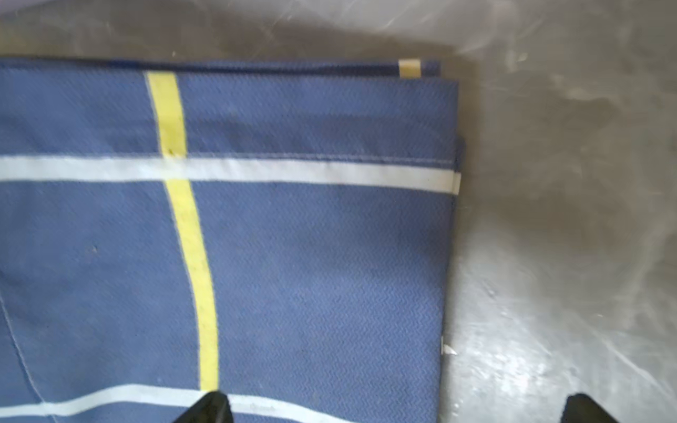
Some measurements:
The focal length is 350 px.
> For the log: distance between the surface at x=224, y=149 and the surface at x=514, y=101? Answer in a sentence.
They're about 11.4 cm apart.
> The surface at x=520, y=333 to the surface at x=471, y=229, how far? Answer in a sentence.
I get 4.5 cm.
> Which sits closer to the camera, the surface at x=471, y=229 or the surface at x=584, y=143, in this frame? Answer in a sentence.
I'd say the surface at x=584, y=143.
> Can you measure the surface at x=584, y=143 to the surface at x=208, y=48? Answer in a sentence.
I get 19.1 cm.
